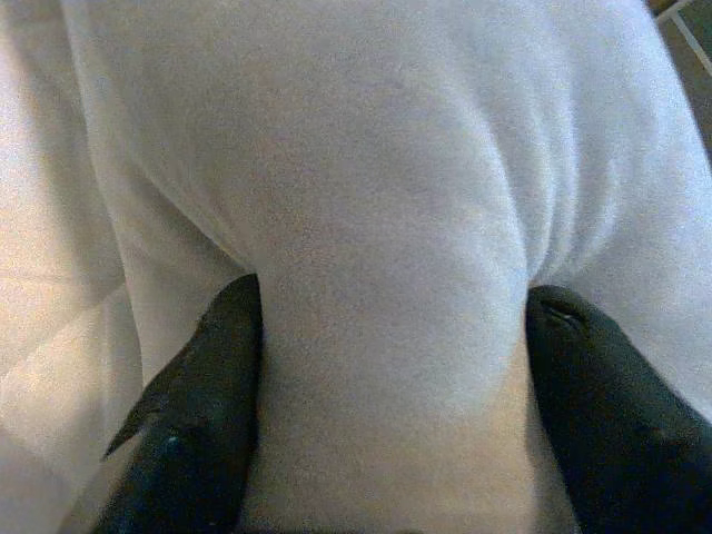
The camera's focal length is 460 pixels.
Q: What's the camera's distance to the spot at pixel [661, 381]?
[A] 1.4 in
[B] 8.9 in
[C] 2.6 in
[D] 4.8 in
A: [C] 2.6 in
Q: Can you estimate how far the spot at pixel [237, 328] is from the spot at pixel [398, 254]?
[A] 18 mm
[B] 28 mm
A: [B] 28 mm
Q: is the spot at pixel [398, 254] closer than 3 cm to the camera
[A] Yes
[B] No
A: [B] No
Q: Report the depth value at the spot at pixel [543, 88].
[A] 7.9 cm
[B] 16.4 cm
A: [A] 7.9 cm
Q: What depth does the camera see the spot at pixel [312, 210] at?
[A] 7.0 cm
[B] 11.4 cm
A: [A] 7.0 cm
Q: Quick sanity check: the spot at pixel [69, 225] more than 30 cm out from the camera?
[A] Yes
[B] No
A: [B] No
